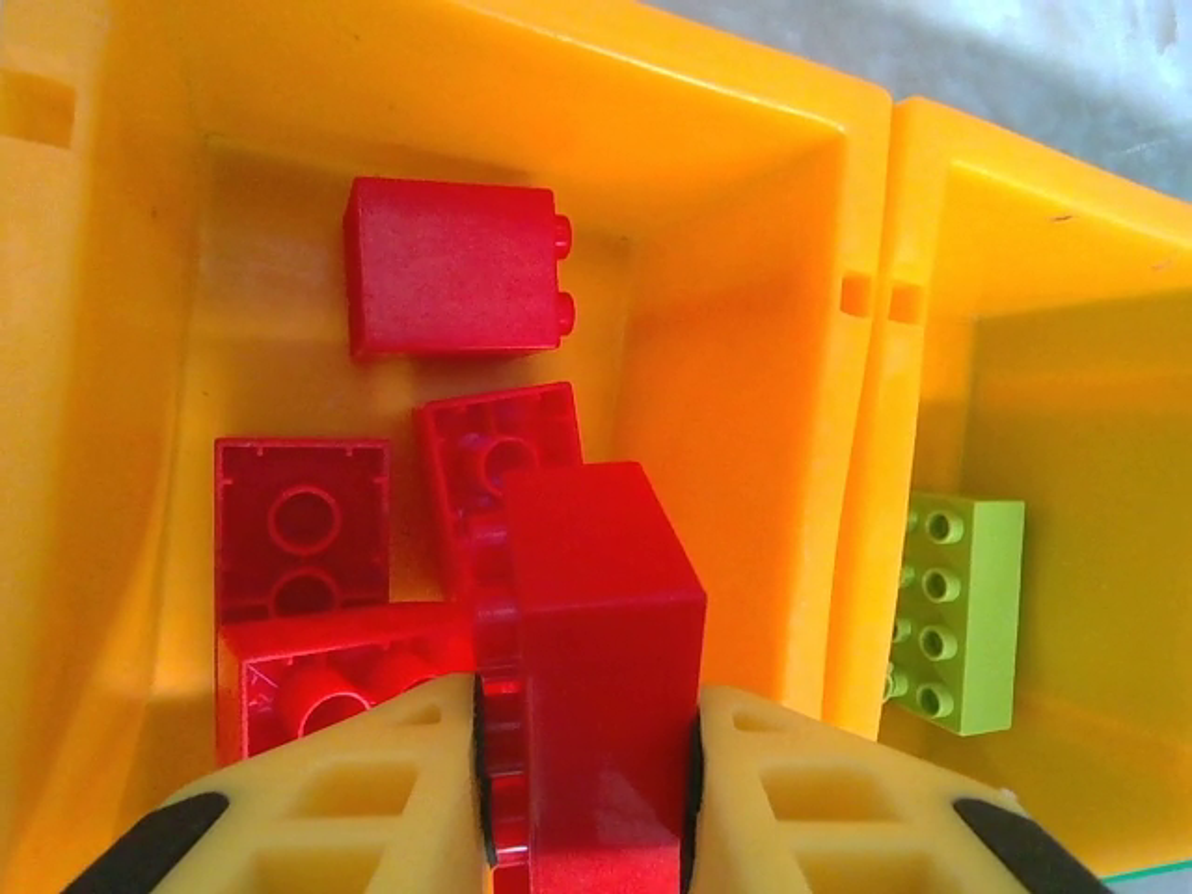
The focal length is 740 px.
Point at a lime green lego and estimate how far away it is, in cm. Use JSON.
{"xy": [954, 647], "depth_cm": 19.6}
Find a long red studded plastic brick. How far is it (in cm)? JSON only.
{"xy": [449, 261], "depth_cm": 13.9}
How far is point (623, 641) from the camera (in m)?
0.073
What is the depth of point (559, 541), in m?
0.082
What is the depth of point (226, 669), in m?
0.130
